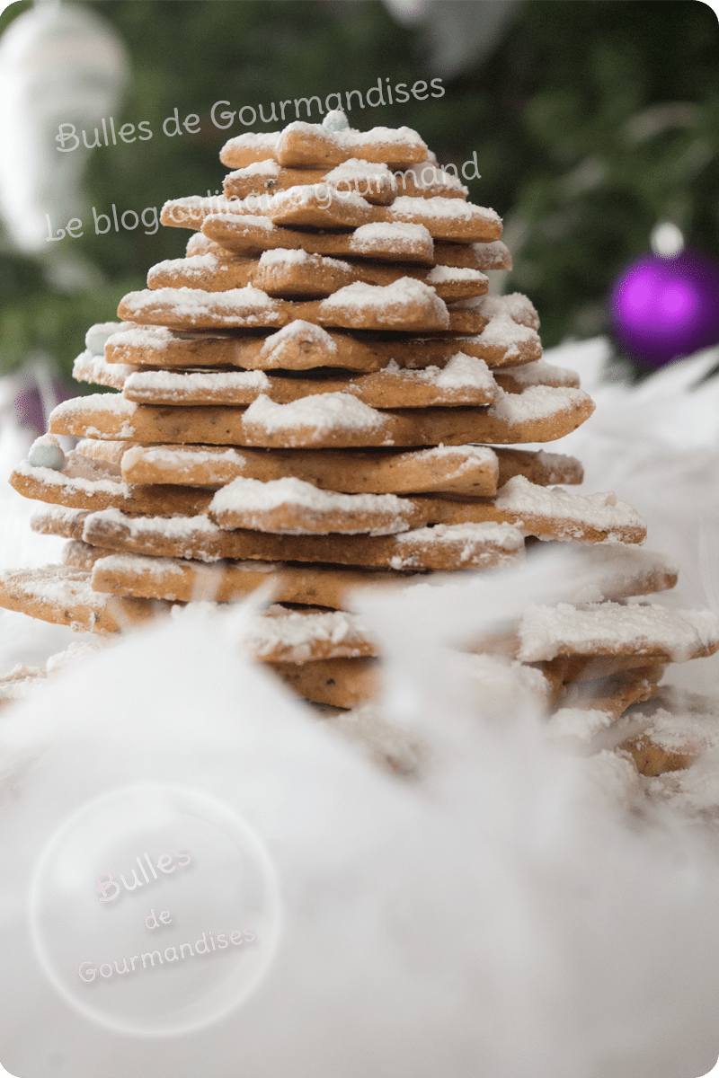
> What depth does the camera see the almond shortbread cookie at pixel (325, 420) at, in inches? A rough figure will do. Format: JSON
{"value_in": 10}
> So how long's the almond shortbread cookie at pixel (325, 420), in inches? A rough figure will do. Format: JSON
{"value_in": 4}
